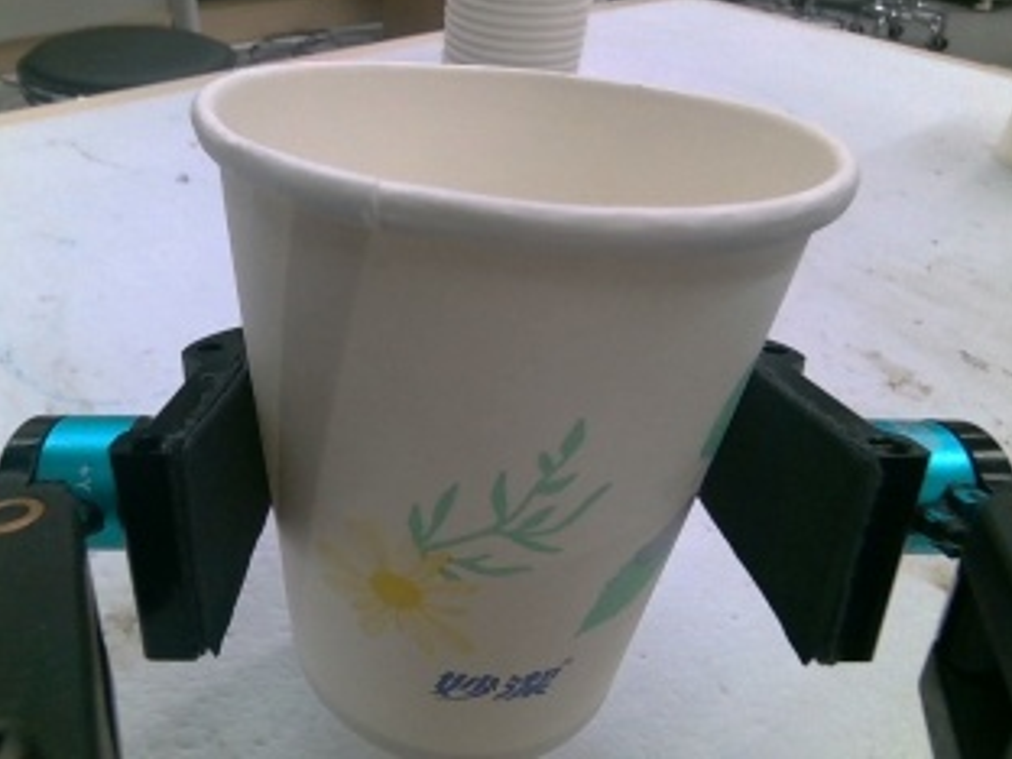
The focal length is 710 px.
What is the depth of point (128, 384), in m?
0.187
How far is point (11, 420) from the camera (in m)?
0.174
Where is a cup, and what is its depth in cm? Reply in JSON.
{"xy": [514, 267], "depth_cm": 5.7}
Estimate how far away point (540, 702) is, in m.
0.089
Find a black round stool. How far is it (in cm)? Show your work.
Position in the image: (98, 60)
Edges: (21, 74), (216, 39)
Size in the image = sqrt((216 - 21)**2 + (74 - 39)**2) = 198 px
Actual size ~ 29.6 cm
Distance from the camera = focal length * actual size / size in the image = 710 * 29.6 / 198 = 106.1 cm
